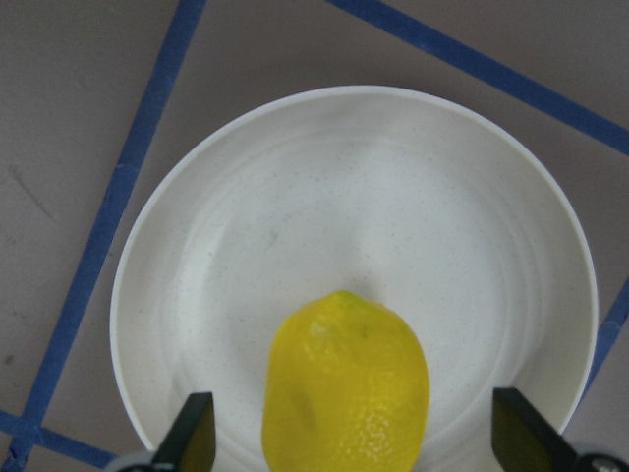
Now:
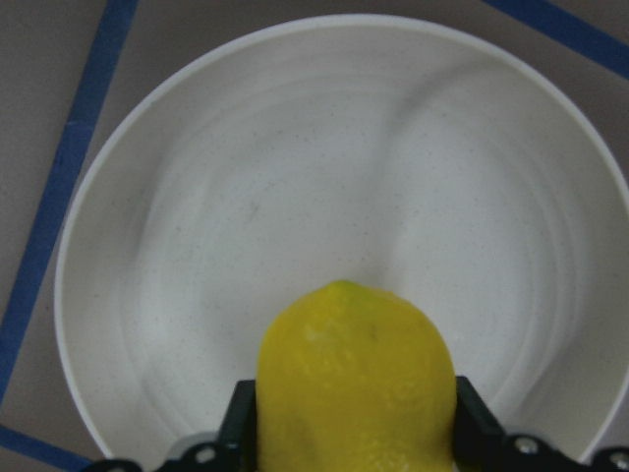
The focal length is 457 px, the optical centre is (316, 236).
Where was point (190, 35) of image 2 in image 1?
[222, 95]
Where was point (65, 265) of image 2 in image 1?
[120, 285]
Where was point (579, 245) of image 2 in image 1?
[542, 265]
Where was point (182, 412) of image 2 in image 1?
hidden
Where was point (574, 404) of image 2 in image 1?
[543, 399]
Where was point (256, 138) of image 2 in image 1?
[276, 178]
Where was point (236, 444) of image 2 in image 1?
on the gripper
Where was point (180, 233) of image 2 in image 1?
[211, 257]
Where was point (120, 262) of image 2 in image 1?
[161, 282]
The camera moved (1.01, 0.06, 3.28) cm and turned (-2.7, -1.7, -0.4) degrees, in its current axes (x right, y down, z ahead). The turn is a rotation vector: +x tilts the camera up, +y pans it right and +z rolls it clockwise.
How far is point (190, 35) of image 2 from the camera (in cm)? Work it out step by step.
Same point in image 1: (222, 95)
Lens distortion: small
Without the rotation = (222, 95) rotated by (2.7, 1.7, 0.4) degrees = (236, 71)
Disparity in x = 236 - 190 = 46 px
Pixels from centre = 236 - 316 = -80 px
Depth = (focal length * move right - pixels from centre * move ahead) / disparity = (457 * 1.01 - (-80) * 3.28) / 46 = (461.57 - (-262.4)) / 46 = 723.97 / 46 = 15.7 cm
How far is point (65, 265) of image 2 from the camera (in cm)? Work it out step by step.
Same point in image 1: (120, 285)
Lens distortion: small
Without the rotation = (120, 285) rotated by (2.7, 1.7, 0.4) degrees = (136, 262)
Disparity in x = 136 - 65 = 71 px
Pixels from centre = 136 - 316 = -180 px
Depth = (focal length * move right - pixels from centre * move ahead) / disparity = (457 * 1.01 - (-180) * 3.28) / 71 = (461.57 - (-590.4)) / 71 = 1051.97 / 71 = 14.8 cm
